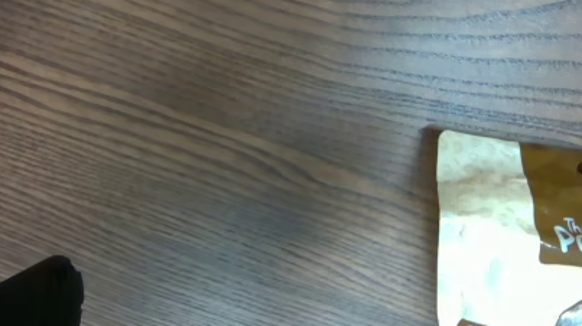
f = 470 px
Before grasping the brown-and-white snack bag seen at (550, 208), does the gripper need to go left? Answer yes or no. no
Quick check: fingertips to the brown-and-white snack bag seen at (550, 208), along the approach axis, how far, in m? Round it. 0.13 metres ahead.
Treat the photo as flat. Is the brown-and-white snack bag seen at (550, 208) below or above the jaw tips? In the photo, the brown-and-white snack bag seen at (550, 208) is above the jaw tips.
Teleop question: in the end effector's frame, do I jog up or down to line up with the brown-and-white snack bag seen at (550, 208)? Move down.
